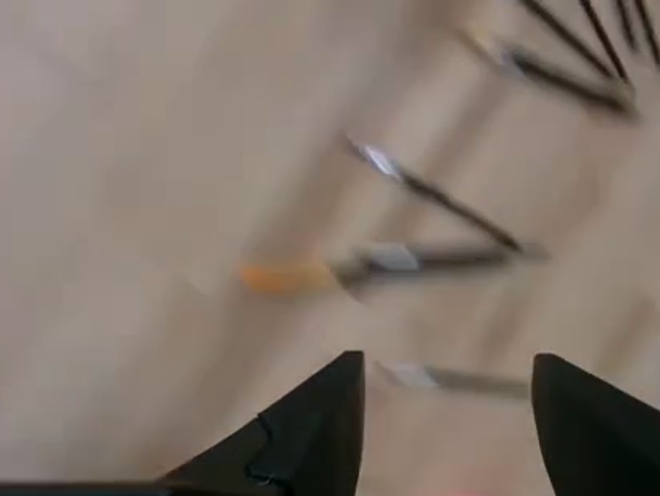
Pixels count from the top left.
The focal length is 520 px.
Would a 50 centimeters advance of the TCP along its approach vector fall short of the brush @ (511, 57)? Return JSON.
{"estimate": false}

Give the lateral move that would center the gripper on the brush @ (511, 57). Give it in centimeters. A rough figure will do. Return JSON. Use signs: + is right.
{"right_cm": 7}

